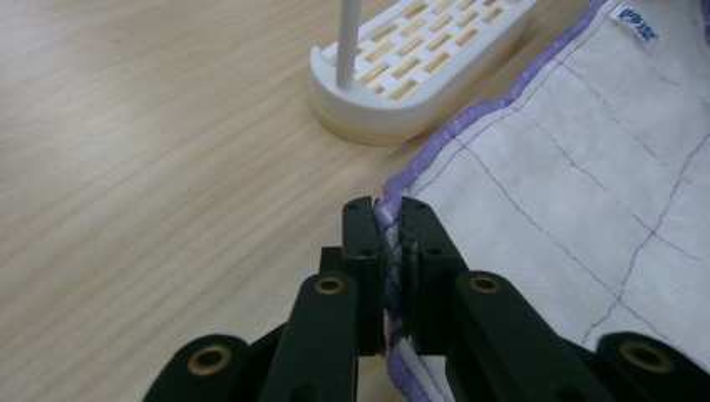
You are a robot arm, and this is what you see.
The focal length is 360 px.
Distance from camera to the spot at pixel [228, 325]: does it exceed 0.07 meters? Yes.
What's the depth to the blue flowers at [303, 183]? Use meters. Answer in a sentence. I can't tell, because I don't see any blue flowers.
